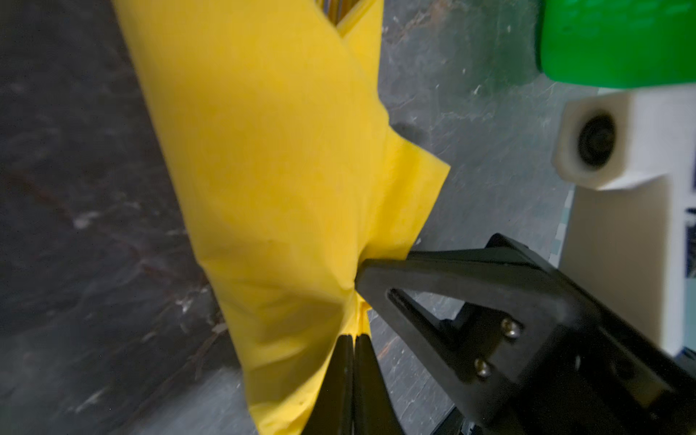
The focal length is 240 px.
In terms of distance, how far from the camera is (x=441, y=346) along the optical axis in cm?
11.4

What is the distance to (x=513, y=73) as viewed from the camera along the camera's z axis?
175 mm

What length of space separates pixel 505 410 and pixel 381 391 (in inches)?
2.84

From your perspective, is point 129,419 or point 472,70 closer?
point 129,419

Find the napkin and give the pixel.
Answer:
[278, 169]

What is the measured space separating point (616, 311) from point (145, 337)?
16.5cm

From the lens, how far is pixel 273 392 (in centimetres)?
9.1

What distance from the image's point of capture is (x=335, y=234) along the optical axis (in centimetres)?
8.8

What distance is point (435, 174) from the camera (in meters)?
0.107

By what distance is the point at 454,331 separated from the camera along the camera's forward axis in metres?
0.128

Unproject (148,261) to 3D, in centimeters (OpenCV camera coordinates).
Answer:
(-5.6, 1.3, 6.6)

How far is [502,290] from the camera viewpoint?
0.306 ft

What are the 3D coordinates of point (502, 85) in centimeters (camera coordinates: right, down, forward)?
(10.5, -8.1, 16.9)

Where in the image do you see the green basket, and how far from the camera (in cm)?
[617, 37], 14.9 cm

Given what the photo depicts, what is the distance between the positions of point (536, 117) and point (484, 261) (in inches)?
7.44

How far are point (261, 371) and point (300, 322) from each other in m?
0.022

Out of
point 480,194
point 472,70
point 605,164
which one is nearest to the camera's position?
point 605,164

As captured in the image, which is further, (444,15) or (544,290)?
(444,15)

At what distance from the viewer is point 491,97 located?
0.538 feet
